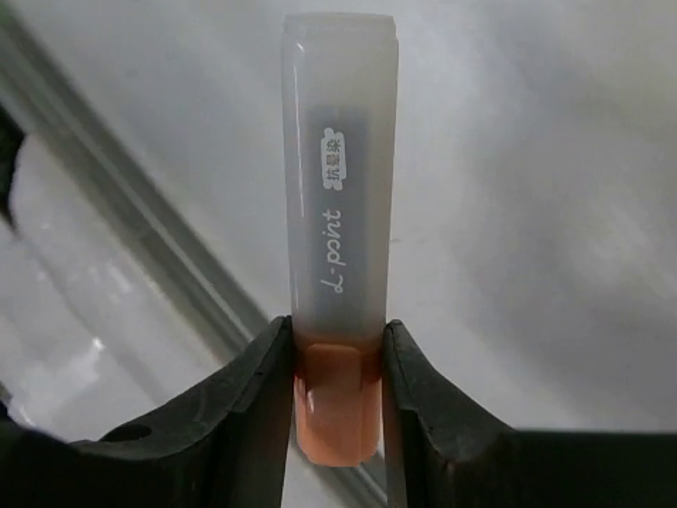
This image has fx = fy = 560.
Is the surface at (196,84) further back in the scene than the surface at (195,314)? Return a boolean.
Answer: False
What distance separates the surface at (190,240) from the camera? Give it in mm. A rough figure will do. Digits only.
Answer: 322
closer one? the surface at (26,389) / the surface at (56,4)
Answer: surface at (56,4)
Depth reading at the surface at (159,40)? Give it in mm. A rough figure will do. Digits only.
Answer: 259
